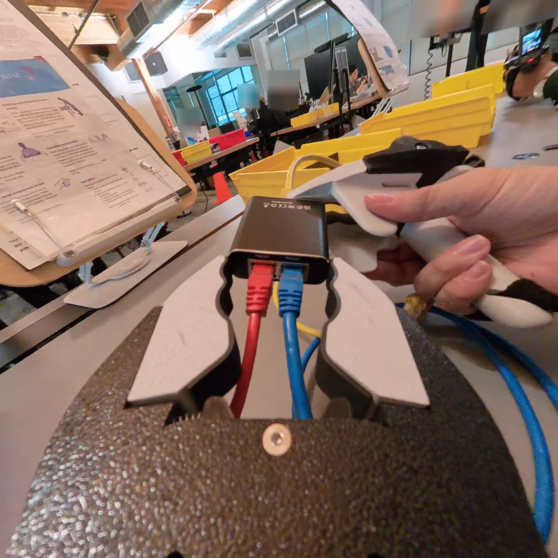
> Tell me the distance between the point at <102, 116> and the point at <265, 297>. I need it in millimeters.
513 mm
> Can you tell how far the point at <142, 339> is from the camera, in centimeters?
7.6 cm
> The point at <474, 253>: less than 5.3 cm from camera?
no
